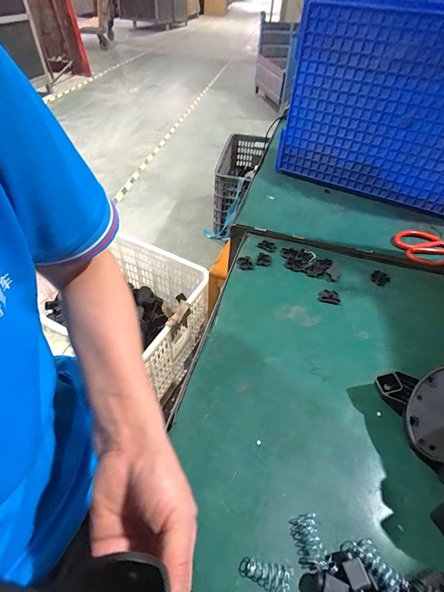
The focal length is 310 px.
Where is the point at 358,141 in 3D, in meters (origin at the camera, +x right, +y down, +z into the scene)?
(0.265, -0.301, 0.594)

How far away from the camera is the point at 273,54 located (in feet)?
6.093

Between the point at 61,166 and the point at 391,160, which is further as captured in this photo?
the point at 391,160

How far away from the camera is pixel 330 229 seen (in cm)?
60.7

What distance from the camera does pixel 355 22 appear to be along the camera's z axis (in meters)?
0.402

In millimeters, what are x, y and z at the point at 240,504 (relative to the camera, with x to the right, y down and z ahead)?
(18, 202, 296)

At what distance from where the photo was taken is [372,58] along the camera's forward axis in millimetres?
440

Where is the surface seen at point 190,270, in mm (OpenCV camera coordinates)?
(-110, -89, 1055)

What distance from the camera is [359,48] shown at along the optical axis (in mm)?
435

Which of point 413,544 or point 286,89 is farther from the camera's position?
point 286,89

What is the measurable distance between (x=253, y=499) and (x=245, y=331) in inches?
7.74

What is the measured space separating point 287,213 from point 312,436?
45.4cm

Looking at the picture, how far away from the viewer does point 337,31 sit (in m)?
0.433

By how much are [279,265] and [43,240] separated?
14.33 inches

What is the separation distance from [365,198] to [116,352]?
0.624 m

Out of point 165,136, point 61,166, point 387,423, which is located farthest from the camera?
point 165,136

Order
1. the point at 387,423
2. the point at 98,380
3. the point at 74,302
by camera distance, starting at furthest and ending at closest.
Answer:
the point at 387,423 → the point at 74,302 → the point at 98,380

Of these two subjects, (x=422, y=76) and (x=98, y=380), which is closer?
(x=98, y=380)

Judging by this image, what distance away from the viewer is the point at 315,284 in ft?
1.629

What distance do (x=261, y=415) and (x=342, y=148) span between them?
55.3 cm

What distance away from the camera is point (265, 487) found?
307 millimetres

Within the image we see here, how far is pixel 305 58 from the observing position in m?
0.515

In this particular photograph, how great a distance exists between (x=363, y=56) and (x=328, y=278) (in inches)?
12.89
